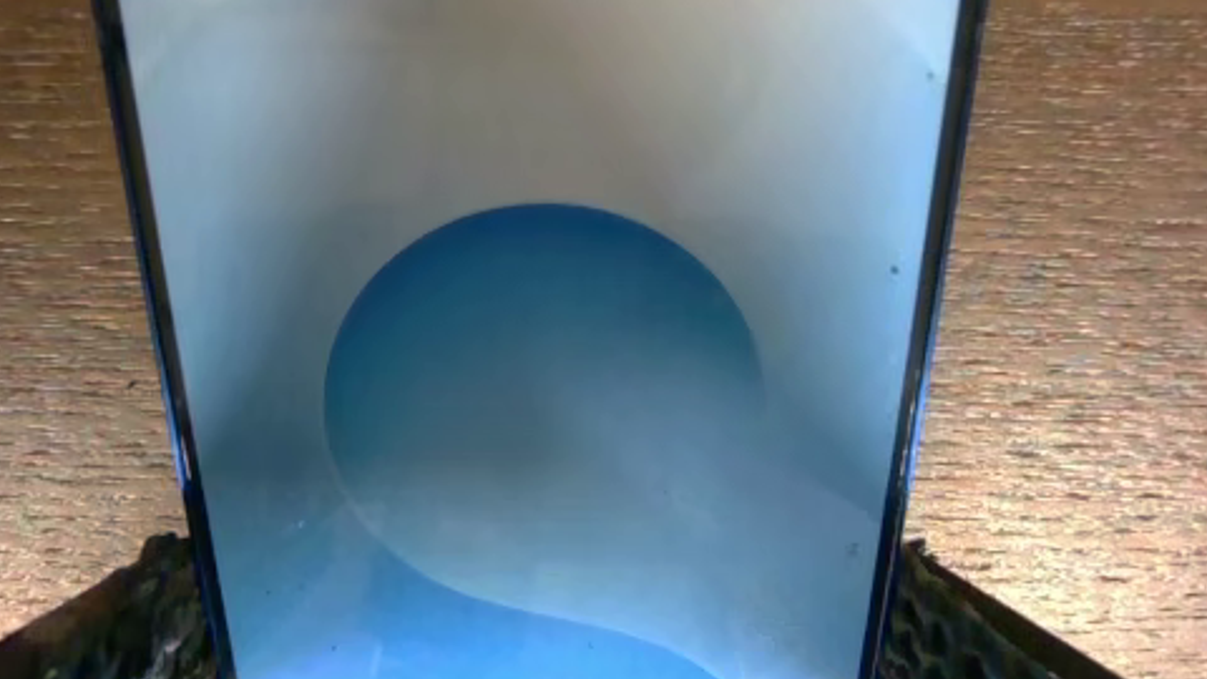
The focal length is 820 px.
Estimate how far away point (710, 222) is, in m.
0.07
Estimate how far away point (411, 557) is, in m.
0.08
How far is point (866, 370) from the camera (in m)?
0.08
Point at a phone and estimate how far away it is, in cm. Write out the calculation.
Location: (539, 111)
Edges: (149, 308), (936, 308)
Apparent span = 936 - 149 = 787 px
Actual span ≈ 7.2 cm
Distance from the camera = focal length · actual span / apparent span = 820 · 7.2 / 787 = 7.5 cm
